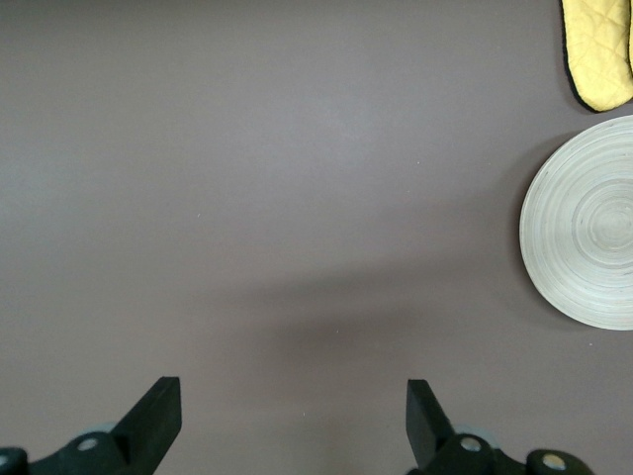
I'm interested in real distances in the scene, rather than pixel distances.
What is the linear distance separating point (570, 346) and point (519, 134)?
32.9 centimetres

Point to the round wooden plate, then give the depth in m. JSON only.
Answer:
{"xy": [583, 237], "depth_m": 0.549}

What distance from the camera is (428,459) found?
11.7cm

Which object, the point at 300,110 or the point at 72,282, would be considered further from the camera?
the point at 72,282

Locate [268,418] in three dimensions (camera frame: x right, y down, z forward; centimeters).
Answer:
(-8.2, 28.2, 61.1)

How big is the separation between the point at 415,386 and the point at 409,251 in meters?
0.438

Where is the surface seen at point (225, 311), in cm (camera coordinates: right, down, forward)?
(-14.6, 10.7, 59.2)

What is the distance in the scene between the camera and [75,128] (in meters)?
0.567

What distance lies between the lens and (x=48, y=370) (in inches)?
24.30

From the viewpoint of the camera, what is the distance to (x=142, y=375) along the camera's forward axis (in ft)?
2.005

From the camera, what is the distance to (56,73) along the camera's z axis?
558 millimetres

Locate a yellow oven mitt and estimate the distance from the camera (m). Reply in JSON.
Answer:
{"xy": [597, 49], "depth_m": 0.521}

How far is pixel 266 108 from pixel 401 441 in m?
0.553

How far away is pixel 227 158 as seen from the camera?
22.17 inches

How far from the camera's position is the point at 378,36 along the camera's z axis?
0.533m

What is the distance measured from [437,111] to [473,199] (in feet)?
0.447

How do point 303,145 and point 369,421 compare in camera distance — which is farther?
point 369,421

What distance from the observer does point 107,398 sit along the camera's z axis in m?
0.619
